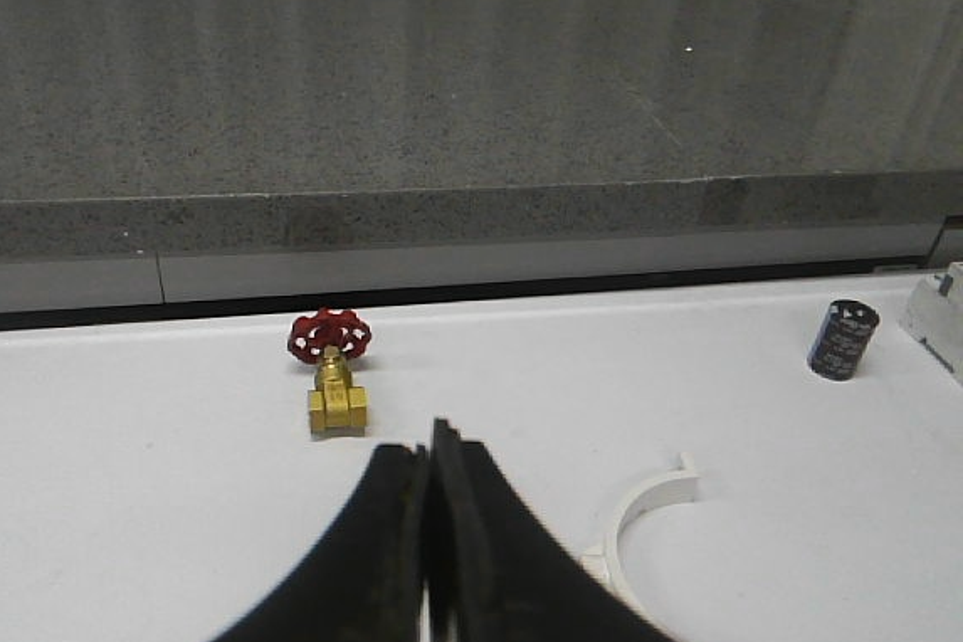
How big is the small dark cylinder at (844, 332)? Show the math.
Real span: about 5.2 cm
Endpoints: (823, 377), (859, 302)
Span in the image = sqrt((859 - 823)^2 + (377 - 302)^2) = 83 px
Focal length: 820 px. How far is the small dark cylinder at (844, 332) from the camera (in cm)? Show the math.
Depth = focal length * real span / span in the image = 820 * 5.2 / 83 = 51.4 cm
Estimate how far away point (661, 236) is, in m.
0.575
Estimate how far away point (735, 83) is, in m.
0.684
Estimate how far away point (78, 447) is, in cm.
46.6
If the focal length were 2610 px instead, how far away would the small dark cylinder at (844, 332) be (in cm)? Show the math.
Depth = focal length * real span / span in the image = 2610 * 5.2 / 83 = 163.5 cm
